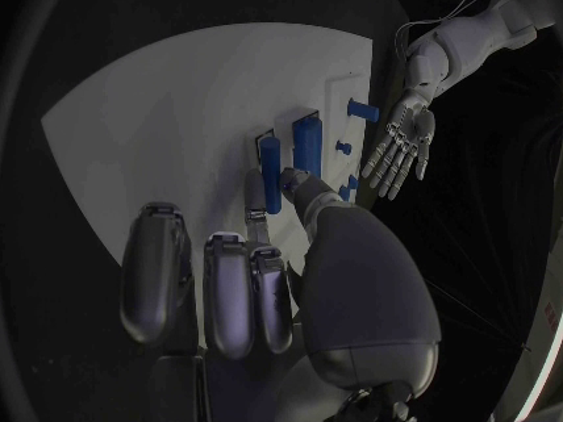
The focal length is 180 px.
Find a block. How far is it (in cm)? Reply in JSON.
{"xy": [304, 136], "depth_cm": 15.1}
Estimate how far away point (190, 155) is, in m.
0.11
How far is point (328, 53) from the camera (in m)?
0.17
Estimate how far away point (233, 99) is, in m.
0.12
